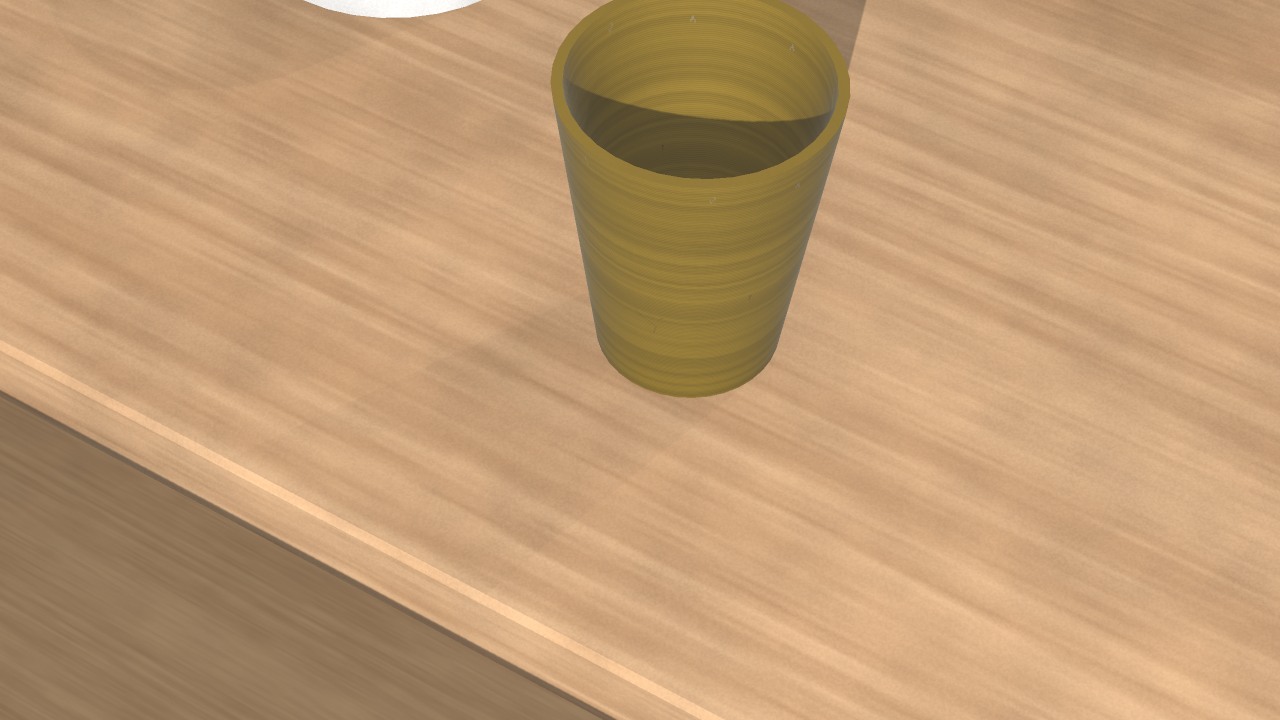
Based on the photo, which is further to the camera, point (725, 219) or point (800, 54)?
point (800, 54)

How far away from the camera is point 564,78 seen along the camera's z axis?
1.696 ft

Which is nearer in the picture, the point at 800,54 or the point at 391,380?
the point at 800,54

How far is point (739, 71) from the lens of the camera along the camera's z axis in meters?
0.551

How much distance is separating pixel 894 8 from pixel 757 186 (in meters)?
0.206

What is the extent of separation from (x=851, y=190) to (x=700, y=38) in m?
0.097

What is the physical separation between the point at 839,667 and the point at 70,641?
808mm

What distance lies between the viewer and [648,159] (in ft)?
1.875

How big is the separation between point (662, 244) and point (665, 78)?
0.064 meters

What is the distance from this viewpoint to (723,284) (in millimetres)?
525

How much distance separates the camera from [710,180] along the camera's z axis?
0.492 metres

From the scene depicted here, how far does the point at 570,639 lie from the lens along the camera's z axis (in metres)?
0.520

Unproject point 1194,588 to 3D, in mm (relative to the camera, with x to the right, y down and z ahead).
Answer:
(145, 60, 533)

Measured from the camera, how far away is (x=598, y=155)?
497 mm

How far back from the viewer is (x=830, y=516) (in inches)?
21.48

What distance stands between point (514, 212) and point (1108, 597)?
209 millimetres

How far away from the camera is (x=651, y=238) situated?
511 millimetres

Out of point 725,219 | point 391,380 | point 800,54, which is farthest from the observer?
point 391,380

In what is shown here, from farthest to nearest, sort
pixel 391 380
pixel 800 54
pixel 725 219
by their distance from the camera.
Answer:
pixel 391 380
pixel 800 54
pixel 725 219

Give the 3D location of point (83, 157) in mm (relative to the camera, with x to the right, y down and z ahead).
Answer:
(-171, -62, 627)

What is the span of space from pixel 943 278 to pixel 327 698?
0.691 meters

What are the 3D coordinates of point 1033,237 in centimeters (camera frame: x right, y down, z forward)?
(11.8, -3.7, 61.2)
